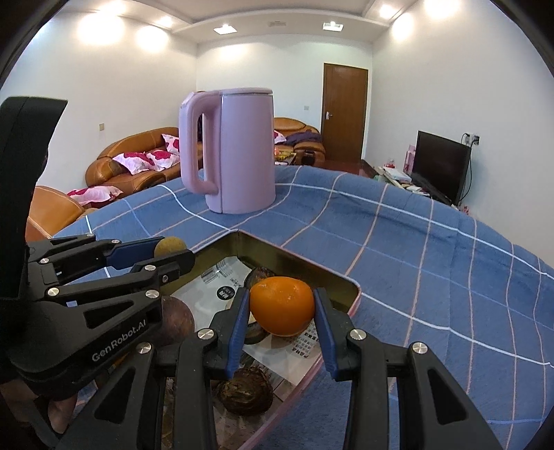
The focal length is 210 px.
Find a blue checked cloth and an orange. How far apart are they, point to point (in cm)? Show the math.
Blue checked cloth: pixel (439, 278), depth ~ 22.0 cm
Orange: pixel (281, 302), depth ~ 10.3 cm
Difference across the image ~ 21.3 cm
Depth difference = 22.0 - 10.3 = 11.7 cm
Straight-line distance = sqrt(difference across the image**2 + depth difference**2) = sqrt(21.3**2 + 11.7**2) = 24.3 cm
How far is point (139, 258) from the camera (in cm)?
13.4
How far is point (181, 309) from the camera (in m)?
0.145
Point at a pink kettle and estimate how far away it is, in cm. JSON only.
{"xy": [237, 183], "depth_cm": 33.4}
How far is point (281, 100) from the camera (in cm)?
343.0
